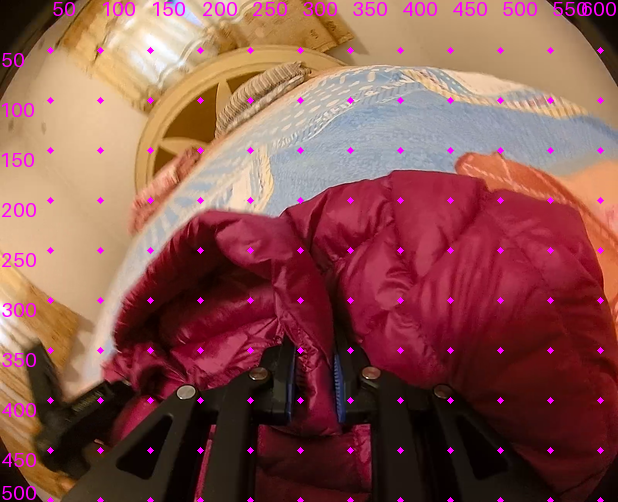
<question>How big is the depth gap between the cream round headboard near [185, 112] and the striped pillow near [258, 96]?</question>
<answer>roughly 18 centimetres</answer>
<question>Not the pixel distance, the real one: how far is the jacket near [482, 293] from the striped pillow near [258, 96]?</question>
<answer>roughly 132 centimetres</answer>
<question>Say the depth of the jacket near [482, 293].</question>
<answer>roughly 6 centimetres</answer>
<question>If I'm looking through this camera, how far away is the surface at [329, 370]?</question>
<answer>roughly 9 centimetres</answer>
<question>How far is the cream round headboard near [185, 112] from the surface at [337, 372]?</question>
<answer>roughly 173 centimetres</answer>
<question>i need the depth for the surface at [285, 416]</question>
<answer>roughly 6 centimetres</answer>
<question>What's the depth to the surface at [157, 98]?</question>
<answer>roughly 107 centimetres</answer>
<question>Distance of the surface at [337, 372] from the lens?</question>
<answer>roughly 8 centimetres</answer>
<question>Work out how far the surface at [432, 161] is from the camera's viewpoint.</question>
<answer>roughly 15 centimetres</answer>
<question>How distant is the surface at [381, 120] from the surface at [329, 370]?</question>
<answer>roughly 26 centimetres</answer>
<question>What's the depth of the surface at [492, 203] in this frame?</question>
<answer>roughly 7 centimetres</answer>
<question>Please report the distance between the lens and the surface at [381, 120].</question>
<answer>roughly 23 centimetres</answer>
